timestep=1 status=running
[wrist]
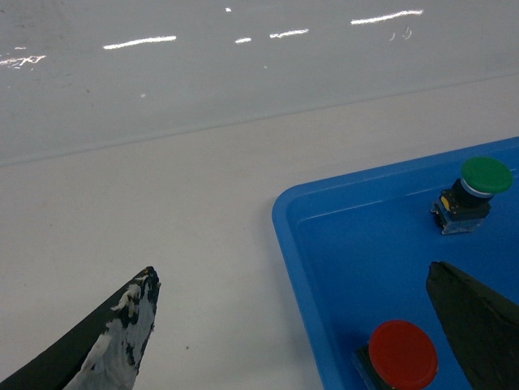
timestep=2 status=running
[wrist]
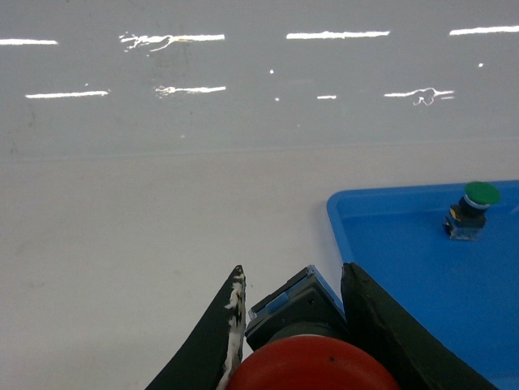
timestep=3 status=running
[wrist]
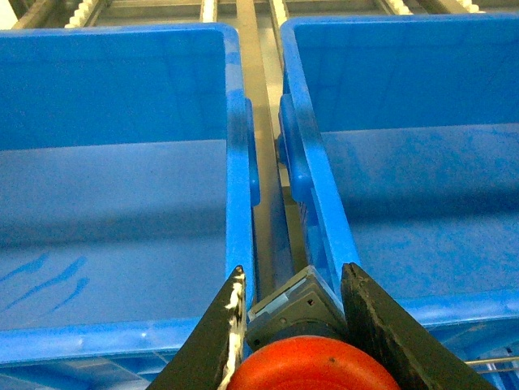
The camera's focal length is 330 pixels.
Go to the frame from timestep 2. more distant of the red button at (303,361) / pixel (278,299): pixel (278,299)
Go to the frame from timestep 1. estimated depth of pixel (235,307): 28.6 centimeters
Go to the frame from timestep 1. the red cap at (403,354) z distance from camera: 18.7 centimeters
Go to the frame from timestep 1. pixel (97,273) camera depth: 31.4 centimeters
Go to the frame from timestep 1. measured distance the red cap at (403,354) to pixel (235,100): 36.4 centimeters
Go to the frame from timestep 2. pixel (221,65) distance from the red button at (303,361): 53.9 centimeters
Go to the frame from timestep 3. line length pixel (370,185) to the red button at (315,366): 38.5 centimeters
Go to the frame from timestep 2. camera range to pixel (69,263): 40.9 centimeters
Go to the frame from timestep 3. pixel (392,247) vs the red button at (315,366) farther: pixel (392,247)
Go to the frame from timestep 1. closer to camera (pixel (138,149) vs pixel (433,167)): pixel (433,167)
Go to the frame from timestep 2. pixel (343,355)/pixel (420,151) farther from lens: pixel (420,151)
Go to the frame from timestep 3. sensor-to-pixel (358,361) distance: 6.5 centimeters
